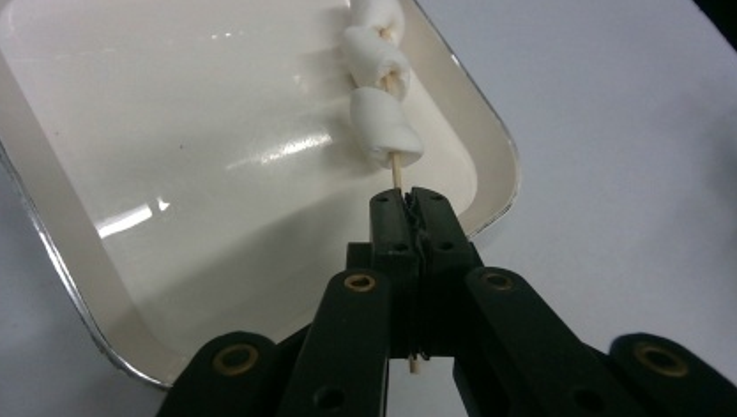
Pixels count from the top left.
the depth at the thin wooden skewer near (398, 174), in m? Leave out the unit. 0.112
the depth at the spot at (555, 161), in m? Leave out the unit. 0.191
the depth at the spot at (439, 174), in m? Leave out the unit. 0.157
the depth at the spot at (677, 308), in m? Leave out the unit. 0.186
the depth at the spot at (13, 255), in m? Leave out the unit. 0.099
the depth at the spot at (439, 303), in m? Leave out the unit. 0.079
